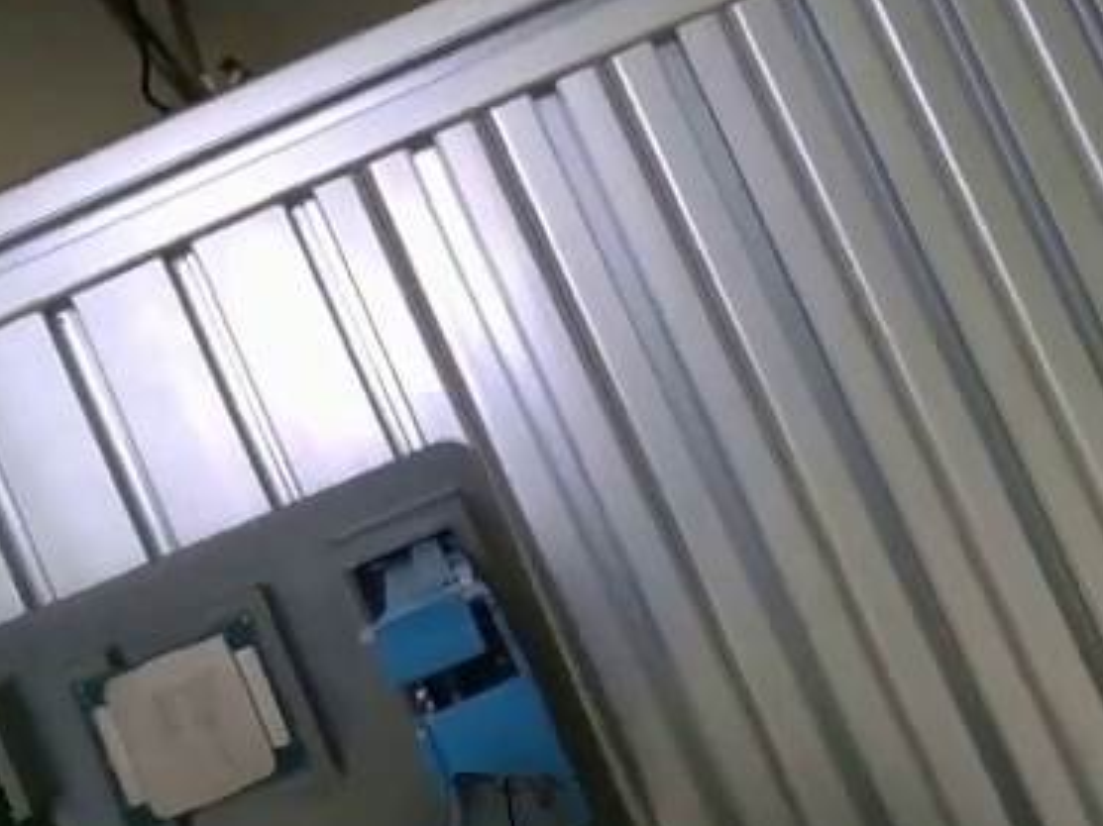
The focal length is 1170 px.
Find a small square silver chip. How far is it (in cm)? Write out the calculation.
Pixel: (194, 720)
Opposite edges: (107, 762), (275, 693)
Apparent span = sqrt((275 - 107)^2 + (762 - 693)^2) = 182 px
Physical span ≈ 5.0 cm
Depth = focal length * physical span / apparent span = 1170 * 5.0 / 182 = 32.1 cm
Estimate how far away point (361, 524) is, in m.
0.336
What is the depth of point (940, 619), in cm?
34.2
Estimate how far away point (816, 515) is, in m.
0.344
